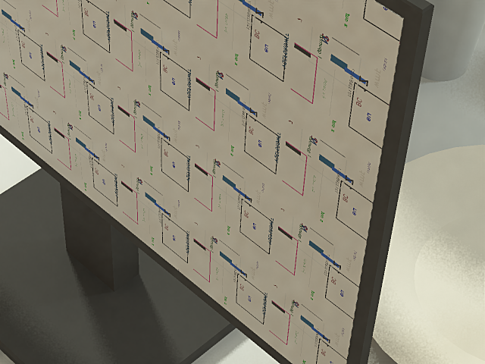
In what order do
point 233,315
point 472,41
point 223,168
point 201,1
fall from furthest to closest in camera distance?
point 472,41, point 233,315, point 223,168, point 201,1

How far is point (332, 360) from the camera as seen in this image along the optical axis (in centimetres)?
75.5

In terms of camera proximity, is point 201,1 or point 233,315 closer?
point 201,1

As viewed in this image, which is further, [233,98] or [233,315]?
[233,315]

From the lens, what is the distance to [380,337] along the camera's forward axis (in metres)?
0.922

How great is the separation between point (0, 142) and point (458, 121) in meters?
0.392

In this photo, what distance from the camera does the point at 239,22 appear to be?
0.647 metres

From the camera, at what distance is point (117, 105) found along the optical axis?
0.784m

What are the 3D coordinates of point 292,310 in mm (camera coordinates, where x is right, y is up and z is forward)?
(30, -76, 758)

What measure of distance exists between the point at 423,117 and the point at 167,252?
35.8 cm

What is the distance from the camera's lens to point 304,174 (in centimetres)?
67.5

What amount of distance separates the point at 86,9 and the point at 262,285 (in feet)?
0.634

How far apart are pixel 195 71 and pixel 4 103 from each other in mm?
247

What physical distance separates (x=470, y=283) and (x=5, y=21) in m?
0.404

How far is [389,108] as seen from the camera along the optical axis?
0.597 meters

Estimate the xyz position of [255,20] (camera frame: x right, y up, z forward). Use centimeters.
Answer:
(0.7, 8.0, 63.6)

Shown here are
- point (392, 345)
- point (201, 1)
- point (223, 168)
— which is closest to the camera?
point (201, 1)

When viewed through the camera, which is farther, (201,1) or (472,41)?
(472,41)

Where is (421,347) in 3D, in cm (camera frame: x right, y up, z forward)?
(13.0, -12.0, 93.0)

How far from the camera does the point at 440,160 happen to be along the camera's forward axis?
104.8 centimetres

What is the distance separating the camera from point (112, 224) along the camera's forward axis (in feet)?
2.877

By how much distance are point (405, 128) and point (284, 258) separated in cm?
15.9

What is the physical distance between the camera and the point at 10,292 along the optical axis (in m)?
0.954
